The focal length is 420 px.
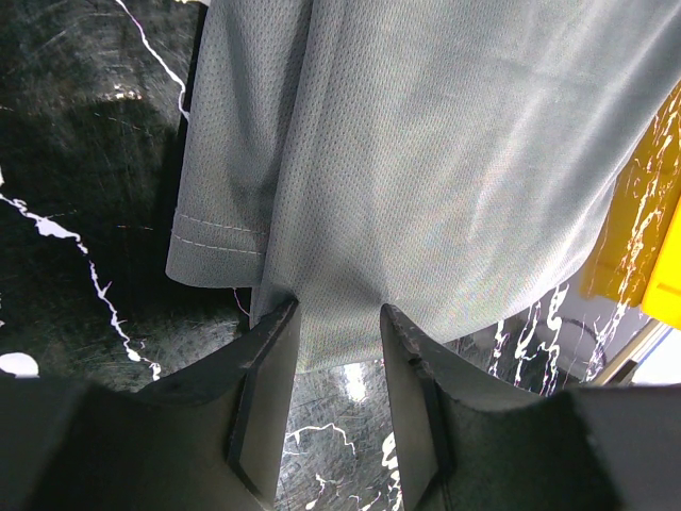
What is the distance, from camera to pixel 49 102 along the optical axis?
0.089 metres

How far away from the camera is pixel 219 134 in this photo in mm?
109

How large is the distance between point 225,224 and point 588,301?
353 mm

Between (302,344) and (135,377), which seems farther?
(302,344)

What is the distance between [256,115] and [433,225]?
7.5 cm

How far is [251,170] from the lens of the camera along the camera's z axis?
11.7 cm

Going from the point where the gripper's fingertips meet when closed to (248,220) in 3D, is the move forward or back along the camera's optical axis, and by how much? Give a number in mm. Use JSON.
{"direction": "back", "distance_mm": 25}

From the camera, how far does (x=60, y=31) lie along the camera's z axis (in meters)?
0.086

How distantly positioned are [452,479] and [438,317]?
113mm

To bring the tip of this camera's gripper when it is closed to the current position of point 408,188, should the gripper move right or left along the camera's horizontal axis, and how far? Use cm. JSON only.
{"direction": "right", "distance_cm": 2.4}

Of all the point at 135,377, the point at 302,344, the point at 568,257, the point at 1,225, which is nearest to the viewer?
the point at 1,225

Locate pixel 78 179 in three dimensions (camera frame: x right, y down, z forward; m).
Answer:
(-0.063, -0.019, 0.098)

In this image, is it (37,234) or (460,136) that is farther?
(460,136)

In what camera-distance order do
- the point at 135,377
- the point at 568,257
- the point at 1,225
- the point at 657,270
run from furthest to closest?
the point at 657,270, the point at 568,257, the point at 135,377, the point at 1,225

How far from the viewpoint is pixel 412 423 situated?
0.273 feet

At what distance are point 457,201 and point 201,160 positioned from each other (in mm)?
92

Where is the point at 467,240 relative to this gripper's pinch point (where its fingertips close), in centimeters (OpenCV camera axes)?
(5.1, -2.7, 1.4)

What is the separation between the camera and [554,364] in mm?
373

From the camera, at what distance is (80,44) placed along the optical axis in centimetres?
8.8

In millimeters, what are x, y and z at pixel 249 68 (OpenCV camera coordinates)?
(-23, -47, 102)

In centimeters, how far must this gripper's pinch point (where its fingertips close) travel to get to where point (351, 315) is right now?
0.6

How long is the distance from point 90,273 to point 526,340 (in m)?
0.290

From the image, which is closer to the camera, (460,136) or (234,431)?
(234,431)

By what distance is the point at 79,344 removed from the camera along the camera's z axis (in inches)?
4.45

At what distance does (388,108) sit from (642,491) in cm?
11.0

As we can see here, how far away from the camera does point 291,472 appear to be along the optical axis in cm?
19.5

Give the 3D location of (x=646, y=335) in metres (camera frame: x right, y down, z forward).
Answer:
(0.427, 0.107, 0.576)
